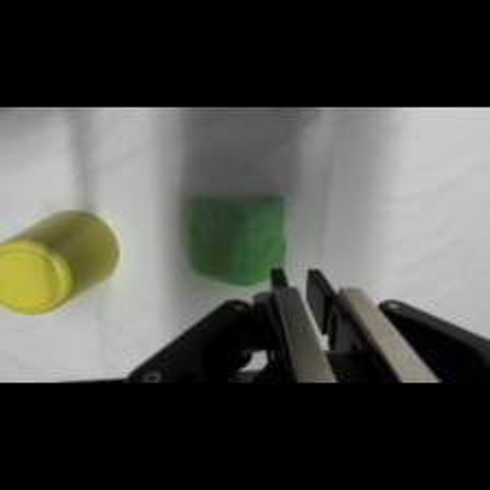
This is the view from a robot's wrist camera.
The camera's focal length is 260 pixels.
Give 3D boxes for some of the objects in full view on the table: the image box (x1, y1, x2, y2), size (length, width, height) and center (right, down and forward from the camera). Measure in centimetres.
1. green cloth block: [188, 197, 284, 287]; [9.6, 8.2, 4.1]; [-0.7, -0.3, 26.2] cm

